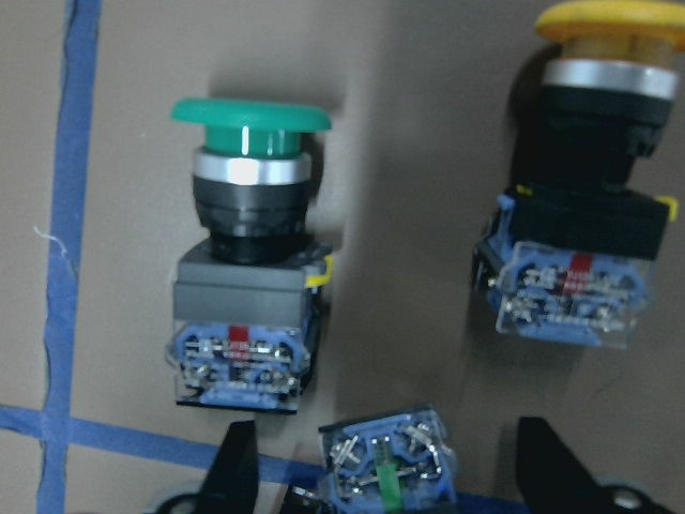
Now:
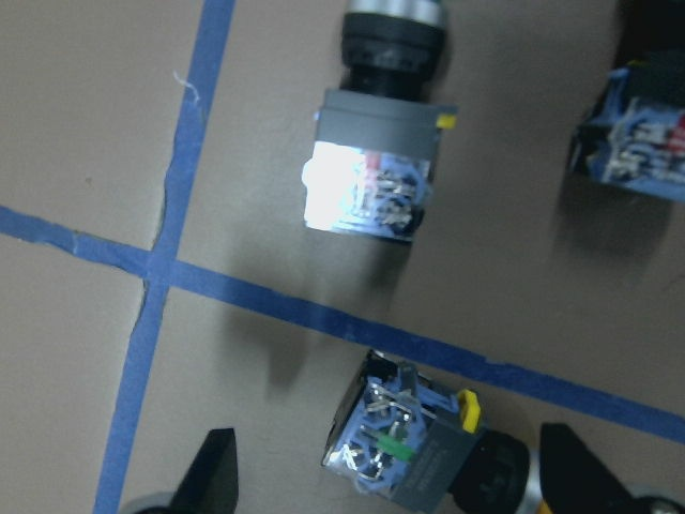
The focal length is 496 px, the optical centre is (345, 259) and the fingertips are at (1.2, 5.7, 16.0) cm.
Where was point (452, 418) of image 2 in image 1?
out of view
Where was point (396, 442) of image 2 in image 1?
out of view
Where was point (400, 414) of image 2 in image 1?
out of view
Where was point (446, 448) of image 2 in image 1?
out of view
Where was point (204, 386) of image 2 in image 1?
out of view
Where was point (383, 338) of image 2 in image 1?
[301, 476]
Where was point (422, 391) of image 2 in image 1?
out of view
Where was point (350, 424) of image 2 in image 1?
out of view
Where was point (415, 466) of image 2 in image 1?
out of view
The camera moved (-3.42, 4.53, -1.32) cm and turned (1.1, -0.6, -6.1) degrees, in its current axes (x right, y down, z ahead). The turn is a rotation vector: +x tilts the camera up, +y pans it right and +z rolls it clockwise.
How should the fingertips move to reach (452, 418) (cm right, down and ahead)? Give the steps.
In image 1: out of view, so can't triangulate
Estimated depth: about 15.4 cm
Right of the camera = (x - centre x) * depth / focal length = (452 - 345) * 15.4 / 496 = 3.3 cm
Down from the camera = (y - centre y) * depth / focal length = (418 - 259) * 15.4 / 496 = 4.9 cm
Offset = (right, down, depth) - fingertips = (3.3, 4.9, 15.4) - (1.2, 5.7, 16.0) = (2.1, -0.8, -0.6) cm
If I closed now, would that point be between the fingertips? maybe
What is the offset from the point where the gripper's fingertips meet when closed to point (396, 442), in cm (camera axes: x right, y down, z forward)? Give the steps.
In image 1: out of view, so can't triangulate
Estimated depth: about 15.2 cm
Right of the camera = (x - centre x) * depth / focal length = (396 - 345) * 15.2 / 496 = 1.6 cm
Down from the camera = (y - centre y) * depth / focal length = (442 - 259) * 15.2 / 496 = 5.6 cm
Offset = (right, down, depth) - fingertips = (1.6, 5.6, 15.2) - (1.2, 5.7, 16.0) = (0.4, -0.1, -0.8) cm
If I closed now, would that point be between the fingertips? yes
